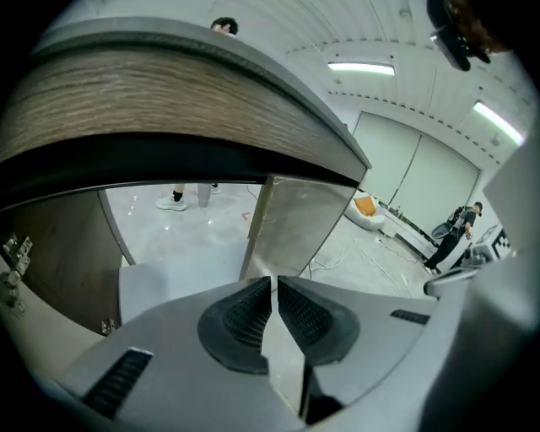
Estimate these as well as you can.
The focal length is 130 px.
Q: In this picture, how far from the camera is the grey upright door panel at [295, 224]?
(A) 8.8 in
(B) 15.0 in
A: A
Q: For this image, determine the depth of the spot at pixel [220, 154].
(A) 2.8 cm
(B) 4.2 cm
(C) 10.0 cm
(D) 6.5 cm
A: C
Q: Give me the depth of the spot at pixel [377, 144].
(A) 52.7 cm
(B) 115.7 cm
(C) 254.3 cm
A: C
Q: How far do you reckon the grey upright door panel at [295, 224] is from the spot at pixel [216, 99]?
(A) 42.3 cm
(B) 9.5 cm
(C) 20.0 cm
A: C
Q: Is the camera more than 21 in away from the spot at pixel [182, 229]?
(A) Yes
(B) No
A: A
